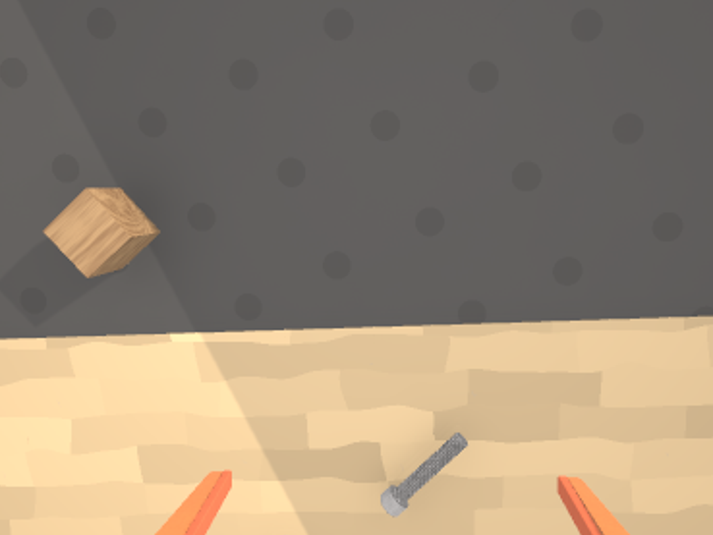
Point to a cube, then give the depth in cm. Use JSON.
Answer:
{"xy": [101, 230], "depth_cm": 21.2}

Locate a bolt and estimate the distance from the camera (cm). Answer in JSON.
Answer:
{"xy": [422, 476], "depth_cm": 23.3}

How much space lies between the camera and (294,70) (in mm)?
221

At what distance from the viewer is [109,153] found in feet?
0.77

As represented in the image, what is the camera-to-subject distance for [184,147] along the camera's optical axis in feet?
0.76

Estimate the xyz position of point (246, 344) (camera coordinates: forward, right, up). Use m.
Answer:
(0.241, -0.052, -0.037)

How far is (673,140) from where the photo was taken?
0.21 meters

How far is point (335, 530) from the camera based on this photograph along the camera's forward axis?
252 millimetres

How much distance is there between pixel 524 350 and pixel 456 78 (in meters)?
0.13

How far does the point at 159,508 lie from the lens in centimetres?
25.8

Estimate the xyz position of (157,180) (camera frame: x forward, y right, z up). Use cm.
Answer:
(23.4, -9.1, 4.0)

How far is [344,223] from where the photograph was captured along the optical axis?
0.23m

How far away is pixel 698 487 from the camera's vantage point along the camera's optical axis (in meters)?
0.23
